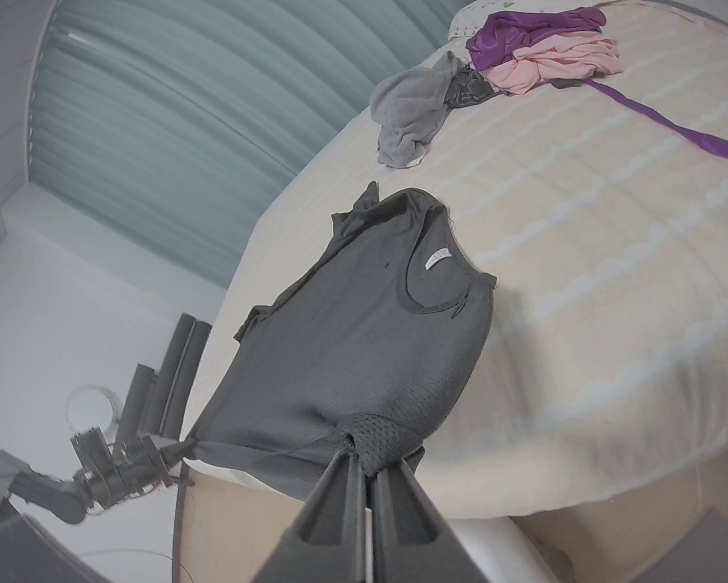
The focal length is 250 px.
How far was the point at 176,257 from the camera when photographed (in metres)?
2.17

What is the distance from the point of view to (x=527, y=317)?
0.17 metres

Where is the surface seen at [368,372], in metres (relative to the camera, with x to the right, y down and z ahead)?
(0.005, 0.080, 0.237)

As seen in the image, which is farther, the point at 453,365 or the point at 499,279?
the point at 499,279

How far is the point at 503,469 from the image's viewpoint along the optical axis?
0.13 m

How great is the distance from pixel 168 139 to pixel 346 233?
74.21 inches

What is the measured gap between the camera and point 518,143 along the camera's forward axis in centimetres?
27.0

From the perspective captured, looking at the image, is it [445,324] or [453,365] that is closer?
[453,365]

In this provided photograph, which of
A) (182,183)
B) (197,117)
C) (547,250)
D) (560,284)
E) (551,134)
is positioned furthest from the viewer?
(182,183)

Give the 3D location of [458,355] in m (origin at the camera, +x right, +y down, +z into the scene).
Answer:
(0.067, 0.044, 0.164)

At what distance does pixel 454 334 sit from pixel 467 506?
0.14 m

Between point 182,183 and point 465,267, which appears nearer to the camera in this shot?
point 465,267

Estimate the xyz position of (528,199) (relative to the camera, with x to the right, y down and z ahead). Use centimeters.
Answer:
(16.9, -9.9, 22.4)

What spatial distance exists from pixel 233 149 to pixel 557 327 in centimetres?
194.9

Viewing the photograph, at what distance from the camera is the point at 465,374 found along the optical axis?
6.10 inches

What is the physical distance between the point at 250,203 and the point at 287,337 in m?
1.76

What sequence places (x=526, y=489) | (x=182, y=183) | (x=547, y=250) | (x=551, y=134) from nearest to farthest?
(x=526, y=489) → (x=547, y=250) → (x=551, y=134) → (x=182, y=183)

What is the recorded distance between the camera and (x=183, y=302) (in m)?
2.18

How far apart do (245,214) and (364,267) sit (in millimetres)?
1904

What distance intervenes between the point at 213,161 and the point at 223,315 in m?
1.26

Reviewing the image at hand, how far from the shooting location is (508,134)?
0.29 metres

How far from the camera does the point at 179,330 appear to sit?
2.07 m

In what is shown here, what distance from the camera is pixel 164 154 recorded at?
139.5 cm
